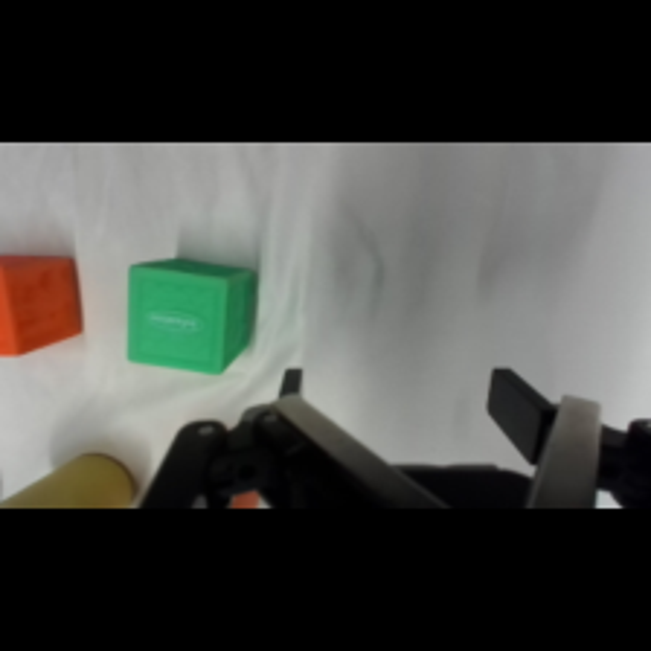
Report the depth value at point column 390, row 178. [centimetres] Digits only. 21
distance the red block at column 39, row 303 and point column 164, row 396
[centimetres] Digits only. 10
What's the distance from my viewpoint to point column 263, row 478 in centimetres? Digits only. 10
